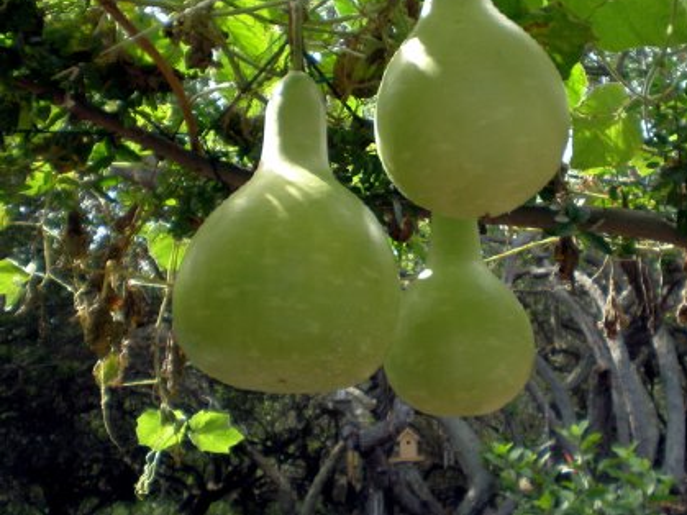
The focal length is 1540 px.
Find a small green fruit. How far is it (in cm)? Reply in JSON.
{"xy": [459, 332], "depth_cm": 173.7}
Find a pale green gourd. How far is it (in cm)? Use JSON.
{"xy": [287, 269], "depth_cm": 143.2}
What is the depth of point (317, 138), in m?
1.674
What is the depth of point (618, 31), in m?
2.596
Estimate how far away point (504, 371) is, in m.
1.751
